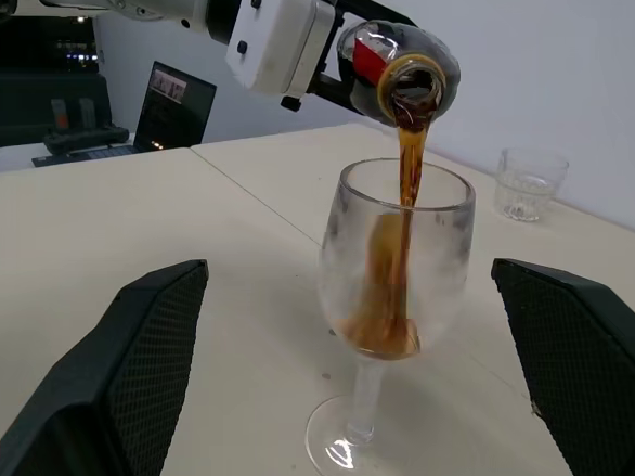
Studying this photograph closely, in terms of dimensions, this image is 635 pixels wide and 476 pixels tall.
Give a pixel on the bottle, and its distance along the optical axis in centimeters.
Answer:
(397,67), 17.9 centimeters

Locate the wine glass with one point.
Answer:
(397, 287)

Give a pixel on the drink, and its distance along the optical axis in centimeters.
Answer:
(403, 178), 19.8 centimeters

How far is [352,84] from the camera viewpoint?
21.7 cm

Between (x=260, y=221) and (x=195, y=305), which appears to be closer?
(x=195, y=305)

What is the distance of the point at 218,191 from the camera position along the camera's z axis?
21.73 inches

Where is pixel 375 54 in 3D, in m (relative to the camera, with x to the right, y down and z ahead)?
(0.026, -0.082, 0.190)

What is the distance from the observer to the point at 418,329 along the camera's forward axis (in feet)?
0.627

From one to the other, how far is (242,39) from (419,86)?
0.260ft

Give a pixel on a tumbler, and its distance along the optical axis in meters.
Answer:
(530, 183), 0.554 meters

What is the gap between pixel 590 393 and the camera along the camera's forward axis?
0.230ft

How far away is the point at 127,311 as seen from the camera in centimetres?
7.0

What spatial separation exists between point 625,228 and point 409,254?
536 mm

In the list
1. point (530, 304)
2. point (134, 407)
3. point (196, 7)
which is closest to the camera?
point (134, 407)

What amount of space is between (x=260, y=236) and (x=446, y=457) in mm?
281

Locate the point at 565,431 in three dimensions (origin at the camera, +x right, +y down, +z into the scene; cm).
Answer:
(4.5, 3.5, 7.7)

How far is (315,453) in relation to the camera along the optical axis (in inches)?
9.86

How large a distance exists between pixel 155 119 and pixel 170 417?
3.252 ft

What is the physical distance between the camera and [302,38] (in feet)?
0.572

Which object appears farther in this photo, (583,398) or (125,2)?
(125,2)

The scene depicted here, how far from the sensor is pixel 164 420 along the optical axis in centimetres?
7.3
